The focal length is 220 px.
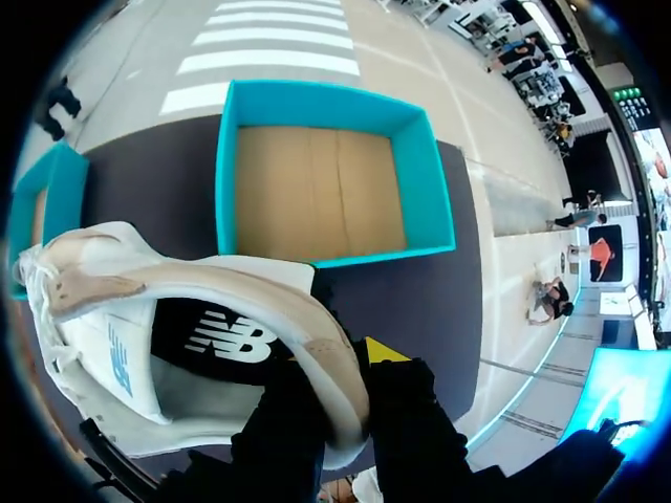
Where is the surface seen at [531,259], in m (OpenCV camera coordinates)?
(2.668, 0.022, 2.456)

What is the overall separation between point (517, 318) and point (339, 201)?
9.871 feet

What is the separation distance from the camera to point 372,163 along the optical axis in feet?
1.516

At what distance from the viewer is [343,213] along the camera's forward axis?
431 millimetres

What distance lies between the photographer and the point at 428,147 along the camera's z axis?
0.383 metres

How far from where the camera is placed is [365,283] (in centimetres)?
45.0

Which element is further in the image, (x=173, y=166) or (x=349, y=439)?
(x=173, y=166)

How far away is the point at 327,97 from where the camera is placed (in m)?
0.312

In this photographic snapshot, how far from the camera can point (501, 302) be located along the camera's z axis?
2.009 meters

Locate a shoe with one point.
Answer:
(125, 346)

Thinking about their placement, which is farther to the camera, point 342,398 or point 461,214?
point 461,214

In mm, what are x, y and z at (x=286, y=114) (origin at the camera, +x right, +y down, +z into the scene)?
(-120, -271, 343)

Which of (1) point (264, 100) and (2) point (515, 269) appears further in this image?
(2) point (515, 269)

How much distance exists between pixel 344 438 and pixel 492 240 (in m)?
2.391

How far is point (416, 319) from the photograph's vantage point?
1.652 feet

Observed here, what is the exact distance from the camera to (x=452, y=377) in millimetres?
564

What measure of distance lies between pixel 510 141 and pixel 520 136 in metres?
0.836

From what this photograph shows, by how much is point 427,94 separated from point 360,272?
2.231m
